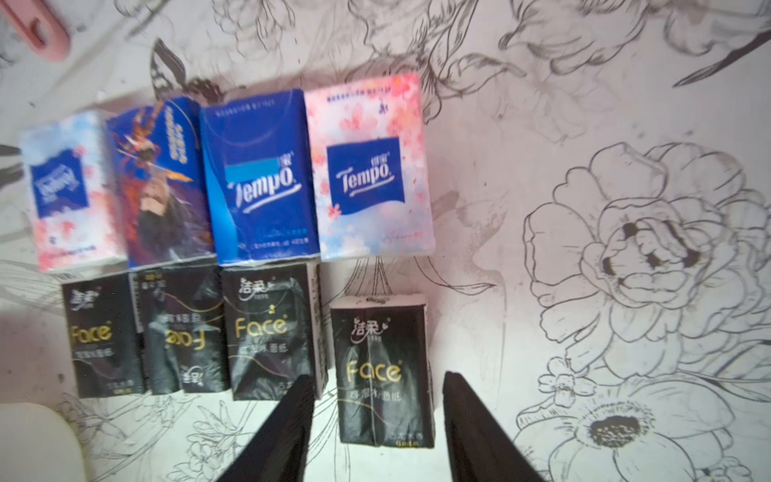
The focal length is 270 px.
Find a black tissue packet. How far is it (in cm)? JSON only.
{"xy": [378, 325], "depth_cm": 12.5}
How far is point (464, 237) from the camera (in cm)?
14.1
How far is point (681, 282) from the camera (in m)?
0.128
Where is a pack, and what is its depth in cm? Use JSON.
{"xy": [255, 129], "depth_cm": 12.5}
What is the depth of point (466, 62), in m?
0.139
